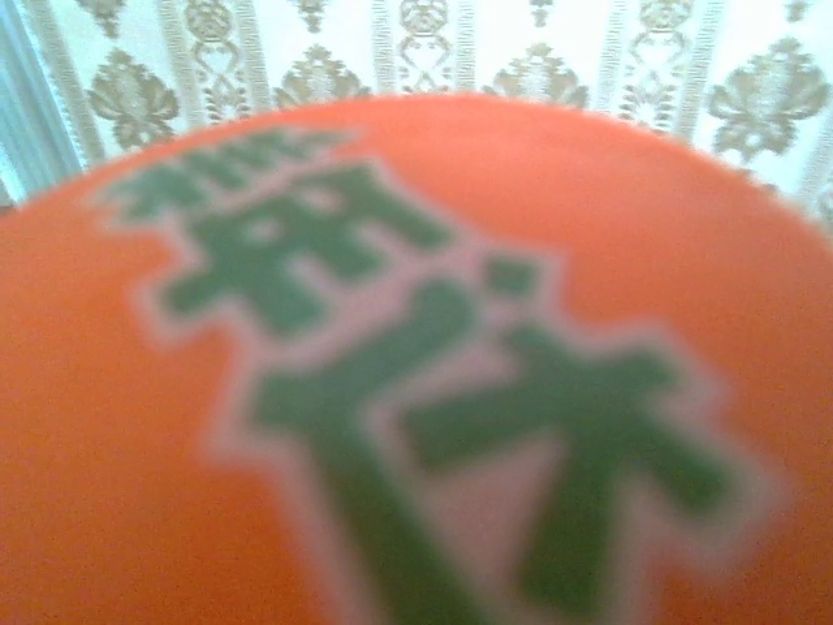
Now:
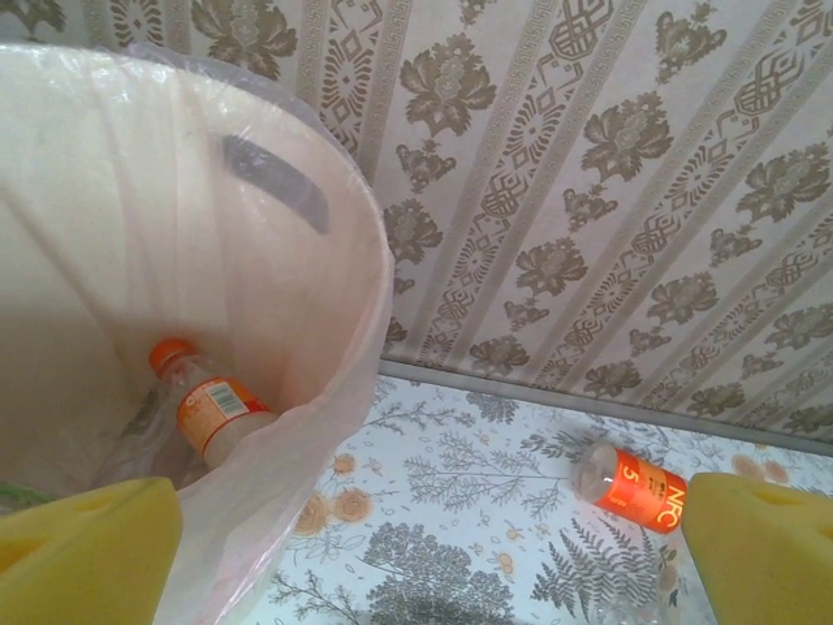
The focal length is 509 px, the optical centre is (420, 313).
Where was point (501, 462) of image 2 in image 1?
out of view
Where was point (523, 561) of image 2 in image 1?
out of view
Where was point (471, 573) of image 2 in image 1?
out of view
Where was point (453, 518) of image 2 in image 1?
out of view
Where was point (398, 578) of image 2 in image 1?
out of view
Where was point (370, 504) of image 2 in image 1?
out of view
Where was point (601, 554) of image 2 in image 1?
out of view
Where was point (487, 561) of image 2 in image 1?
out of view
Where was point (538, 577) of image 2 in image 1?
out of view
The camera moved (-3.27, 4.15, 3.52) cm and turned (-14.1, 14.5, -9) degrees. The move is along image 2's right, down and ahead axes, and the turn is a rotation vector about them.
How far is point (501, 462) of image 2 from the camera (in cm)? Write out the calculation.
Match in image 1: out of view, so can't triangulate
Depth ≈ 50.5 cm
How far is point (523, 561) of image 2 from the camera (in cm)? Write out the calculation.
Match in image 1: out of view, so can't triangulate
Depth ≈ 44.4 cm
